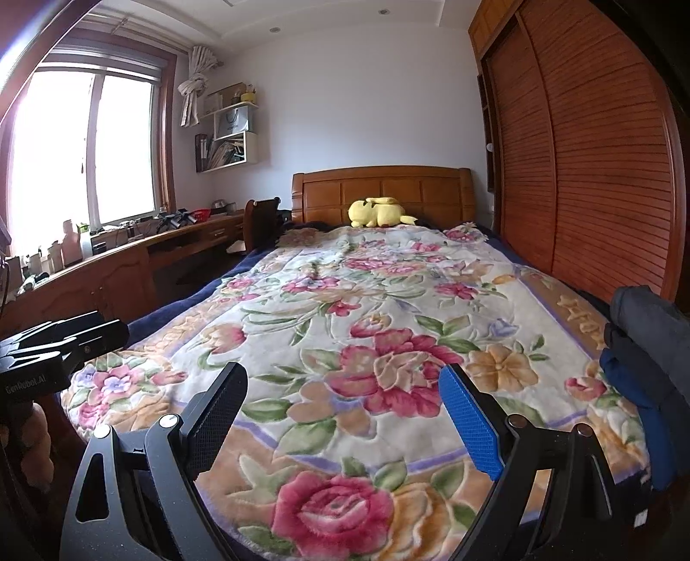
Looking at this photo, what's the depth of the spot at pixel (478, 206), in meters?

It's about 1.839 meters away.

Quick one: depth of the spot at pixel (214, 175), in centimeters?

The camera is 212.9 centimeters from the spot at pixel (214, 175).

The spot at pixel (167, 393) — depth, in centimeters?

Depth: 39.6 centimeters.

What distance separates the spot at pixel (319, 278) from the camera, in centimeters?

Estimated at 101.6 centimeters.

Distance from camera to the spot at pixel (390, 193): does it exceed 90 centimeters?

yes

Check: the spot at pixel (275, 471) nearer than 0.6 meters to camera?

yes

